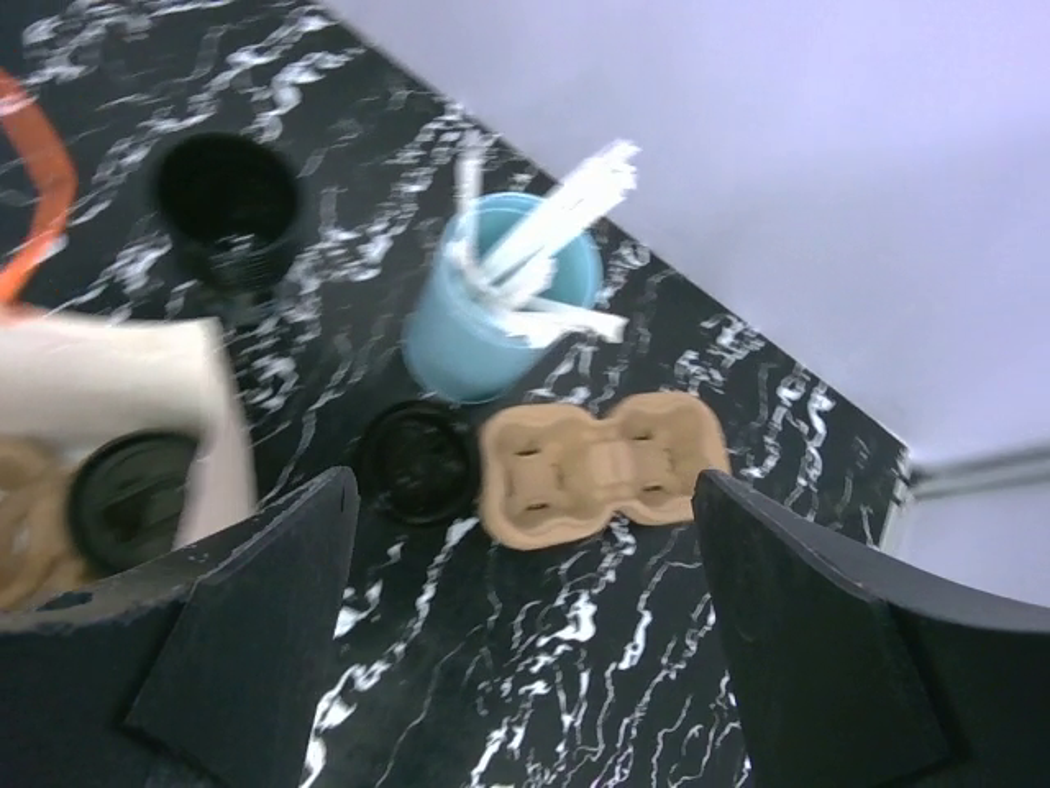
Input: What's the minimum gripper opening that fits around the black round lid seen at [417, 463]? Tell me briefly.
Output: 8.6 centimeters
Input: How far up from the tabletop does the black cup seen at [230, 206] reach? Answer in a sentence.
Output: It's 14.1 centimeters tall.
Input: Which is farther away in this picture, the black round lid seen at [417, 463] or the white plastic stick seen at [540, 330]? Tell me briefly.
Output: The black round lid.
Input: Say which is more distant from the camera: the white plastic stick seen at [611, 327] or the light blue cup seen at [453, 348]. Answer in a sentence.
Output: The light blue cup is the more distant one.
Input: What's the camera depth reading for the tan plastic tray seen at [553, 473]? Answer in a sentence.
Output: That's 52.9 centimeters.
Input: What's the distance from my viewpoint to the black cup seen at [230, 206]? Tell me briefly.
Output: Around 44.9 centimeters.
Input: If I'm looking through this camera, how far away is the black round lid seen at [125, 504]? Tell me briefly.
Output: 33.0 centimeters, roughly.
